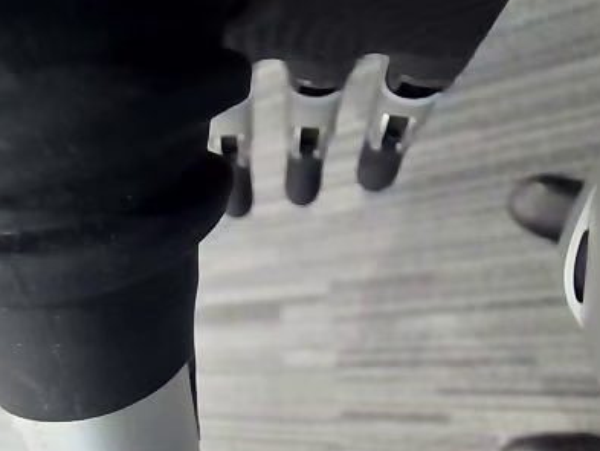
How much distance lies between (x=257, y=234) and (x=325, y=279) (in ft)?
0.478

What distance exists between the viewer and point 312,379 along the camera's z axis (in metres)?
0.736

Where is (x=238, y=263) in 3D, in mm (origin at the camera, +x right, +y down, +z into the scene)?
(-108, 68, 809)

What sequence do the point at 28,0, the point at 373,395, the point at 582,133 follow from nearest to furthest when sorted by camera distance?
the point at 28,0
the point at 582,133
the point at 373,395

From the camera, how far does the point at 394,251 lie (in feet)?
2.270

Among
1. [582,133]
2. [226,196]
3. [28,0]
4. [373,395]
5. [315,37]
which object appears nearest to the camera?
[28,0]

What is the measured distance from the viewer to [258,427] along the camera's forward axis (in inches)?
30.56

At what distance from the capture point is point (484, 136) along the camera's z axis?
0.646 m

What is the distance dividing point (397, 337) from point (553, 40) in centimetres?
42.8

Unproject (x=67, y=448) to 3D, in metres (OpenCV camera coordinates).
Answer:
(-0.029, 0.028, 0.055)

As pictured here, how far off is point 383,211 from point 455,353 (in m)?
0.223

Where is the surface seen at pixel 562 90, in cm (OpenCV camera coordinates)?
(31.8, -16.2, 61.1)

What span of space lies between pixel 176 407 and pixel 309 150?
11.0 centimetres

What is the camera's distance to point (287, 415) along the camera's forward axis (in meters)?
0.752

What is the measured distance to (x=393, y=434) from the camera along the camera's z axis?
0.679 metres

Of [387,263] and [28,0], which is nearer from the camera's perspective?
[28,0]

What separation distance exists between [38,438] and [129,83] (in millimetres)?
46

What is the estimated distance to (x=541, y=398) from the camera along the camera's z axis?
60.6cm

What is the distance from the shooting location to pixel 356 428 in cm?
70.0

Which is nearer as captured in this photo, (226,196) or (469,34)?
(226,196)

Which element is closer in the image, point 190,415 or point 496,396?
point 190,415

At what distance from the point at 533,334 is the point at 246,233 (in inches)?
17.86

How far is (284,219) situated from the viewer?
0.772m
